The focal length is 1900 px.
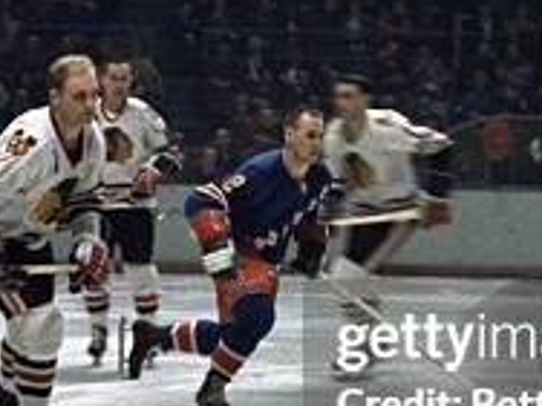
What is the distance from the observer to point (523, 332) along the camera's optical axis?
14.8m

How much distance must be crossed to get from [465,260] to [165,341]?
39.2ft

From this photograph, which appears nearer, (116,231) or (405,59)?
(116,231)

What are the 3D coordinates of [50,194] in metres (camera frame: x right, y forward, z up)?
(-0.94, 8.08, 0.04)

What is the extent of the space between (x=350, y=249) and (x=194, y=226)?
115 inches

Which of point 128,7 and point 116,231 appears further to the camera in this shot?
point 128,7

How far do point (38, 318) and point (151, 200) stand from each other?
3909 mm

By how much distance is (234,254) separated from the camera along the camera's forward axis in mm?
9573

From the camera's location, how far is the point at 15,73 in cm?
2262

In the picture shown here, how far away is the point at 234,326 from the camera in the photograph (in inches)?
370

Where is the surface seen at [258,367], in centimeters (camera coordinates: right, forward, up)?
(-8, 1195, -103)

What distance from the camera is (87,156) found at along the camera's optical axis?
26.6 feet

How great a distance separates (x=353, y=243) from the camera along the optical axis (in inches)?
480

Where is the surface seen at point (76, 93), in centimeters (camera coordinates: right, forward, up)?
(-81, 785, 45)

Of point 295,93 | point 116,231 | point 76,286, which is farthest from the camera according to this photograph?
point 295,93

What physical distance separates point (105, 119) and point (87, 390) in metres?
1.80

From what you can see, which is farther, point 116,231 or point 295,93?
point 295,93

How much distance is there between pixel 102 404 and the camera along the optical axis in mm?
10044

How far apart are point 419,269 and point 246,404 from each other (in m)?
11.8

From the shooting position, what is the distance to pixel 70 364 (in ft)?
38.9

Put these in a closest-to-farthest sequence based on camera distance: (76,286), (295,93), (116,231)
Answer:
(76,286)
(116,231)
(295,93)

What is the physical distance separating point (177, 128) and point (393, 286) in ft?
14.3

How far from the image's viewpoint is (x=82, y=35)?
2313cm
